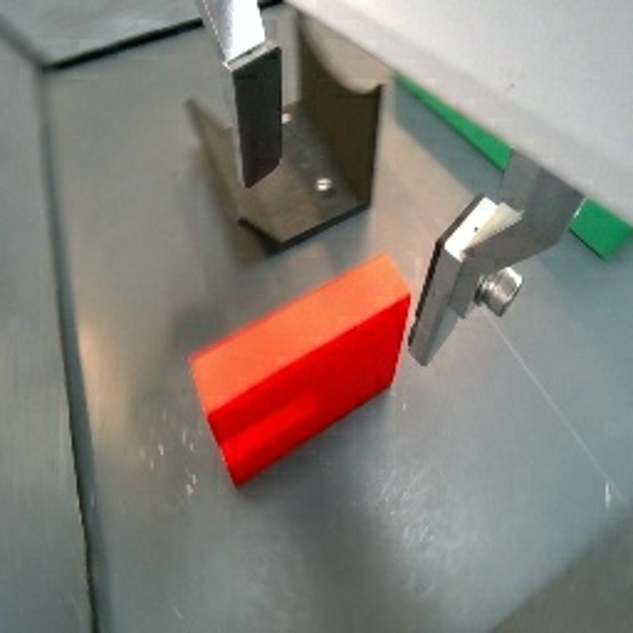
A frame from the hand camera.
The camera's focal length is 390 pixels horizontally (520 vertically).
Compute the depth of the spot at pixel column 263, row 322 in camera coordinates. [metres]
about 0.17 metres
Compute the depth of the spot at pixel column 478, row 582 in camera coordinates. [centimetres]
about 18 centimetres
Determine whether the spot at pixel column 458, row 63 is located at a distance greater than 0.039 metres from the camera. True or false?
true
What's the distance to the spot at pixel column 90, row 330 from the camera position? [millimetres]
about 252 millimetres
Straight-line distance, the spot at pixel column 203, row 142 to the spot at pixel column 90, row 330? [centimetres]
about 13 centimetres
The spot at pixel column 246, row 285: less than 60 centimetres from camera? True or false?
true
